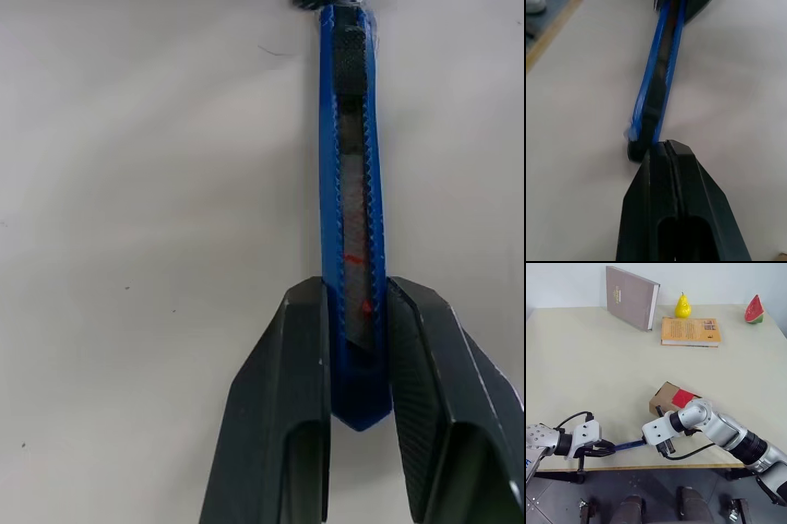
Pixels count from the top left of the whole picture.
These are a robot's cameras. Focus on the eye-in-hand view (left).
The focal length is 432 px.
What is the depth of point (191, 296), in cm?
10.1
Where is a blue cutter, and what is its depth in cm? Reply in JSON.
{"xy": [351, 207], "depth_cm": 9.6}
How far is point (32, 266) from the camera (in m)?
0.097
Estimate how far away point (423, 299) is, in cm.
7.9
